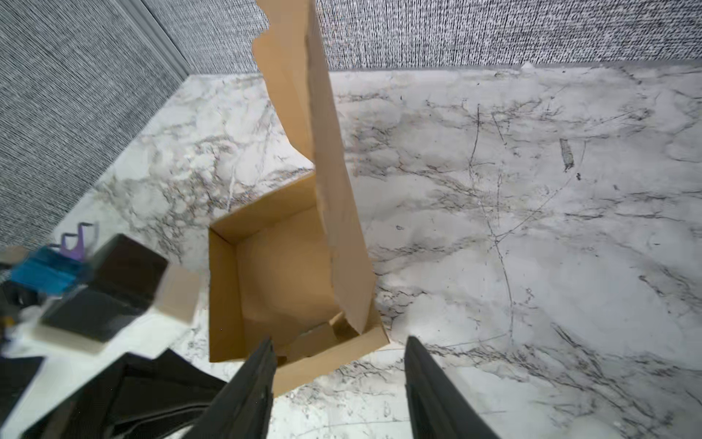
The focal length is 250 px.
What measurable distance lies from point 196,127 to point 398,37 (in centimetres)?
44.0

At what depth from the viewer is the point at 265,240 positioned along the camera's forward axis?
337 millimetres

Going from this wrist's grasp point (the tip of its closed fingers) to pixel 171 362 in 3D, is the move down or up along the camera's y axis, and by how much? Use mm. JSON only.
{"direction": "down", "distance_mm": 45}

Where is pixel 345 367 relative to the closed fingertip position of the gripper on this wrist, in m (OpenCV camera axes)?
(0.005, 0.093, 0.146)

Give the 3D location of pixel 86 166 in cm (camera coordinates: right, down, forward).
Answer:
(-59.4, -9.5, 57.3)

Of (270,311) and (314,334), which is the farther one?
(270,311)

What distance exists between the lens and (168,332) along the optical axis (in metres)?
0.11

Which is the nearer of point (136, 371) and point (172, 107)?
point (136, 371)

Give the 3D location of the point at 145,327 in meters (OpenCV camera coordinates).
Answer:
(-0.086, 0.048, 0.108)

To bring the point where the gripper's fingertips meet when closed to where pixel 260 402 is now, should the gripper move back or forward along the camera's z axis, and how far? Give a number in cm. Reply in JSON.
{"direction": "back", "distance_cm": 1.8}

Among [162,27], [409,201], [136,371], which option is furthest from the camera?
[162,27]

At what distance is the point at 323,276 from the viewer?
290 mm

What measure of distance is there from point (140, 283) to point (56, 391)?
5.9cm

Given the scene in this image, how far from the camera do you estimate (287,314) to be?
279 millimetres

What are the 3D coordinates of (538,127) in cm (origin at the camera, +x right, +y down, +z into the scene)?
(24.9, -9.7, 30.9)

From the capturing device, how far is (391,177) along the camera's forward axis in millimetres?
332

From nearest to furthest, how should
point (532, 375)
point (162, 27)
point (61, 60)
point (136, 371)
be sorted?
1. point (136, 371)
2. point (532, 375)
3. point (61, 60)
4. point (162, 27)

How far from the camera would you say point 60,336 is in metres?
0.10

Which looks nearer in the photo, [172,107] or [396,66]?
[396,66]

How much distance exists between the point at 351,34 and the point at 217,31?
338 millimetres

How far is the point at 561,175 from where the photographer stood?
0.893 feet

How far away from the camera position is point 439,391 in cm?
6.7

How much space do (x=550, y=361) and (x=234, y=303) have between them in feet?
1.02

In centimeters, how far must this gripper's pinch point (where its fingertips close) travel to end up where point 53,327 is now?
11.2

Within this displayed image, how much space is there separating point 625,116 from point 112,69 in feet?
3.12

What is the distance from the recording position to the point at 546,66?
1.160 feet

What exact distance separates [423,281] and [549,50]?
0.38 m
